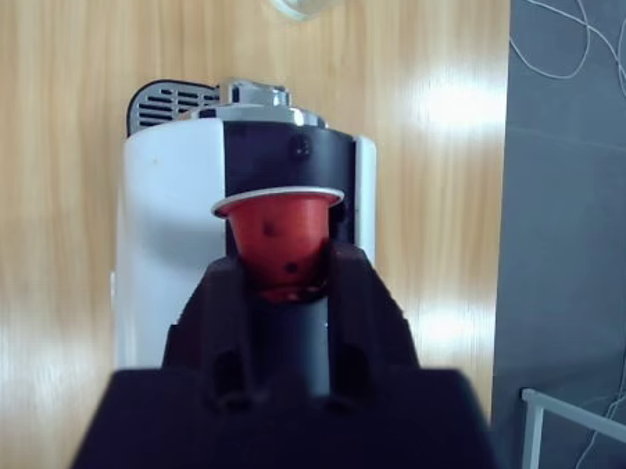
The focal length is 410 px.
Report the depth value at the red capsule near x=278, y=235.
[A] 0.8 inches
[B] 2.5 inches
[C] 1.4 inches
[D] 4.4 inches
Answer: D
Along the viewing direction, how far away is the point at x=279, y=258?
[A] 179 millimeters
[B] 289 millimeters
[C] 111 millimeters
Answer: C
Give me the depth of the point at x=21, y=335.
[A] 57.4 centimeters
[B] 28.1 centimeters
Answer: B
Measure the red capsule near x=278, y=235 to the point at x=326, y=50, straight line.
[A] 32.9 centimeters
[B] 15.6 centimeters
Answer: A
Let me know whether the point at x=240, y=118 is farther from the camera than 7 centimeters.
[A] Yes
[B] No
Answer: A
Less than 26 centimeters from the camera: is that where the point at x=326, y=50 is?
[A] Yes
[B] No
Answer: B
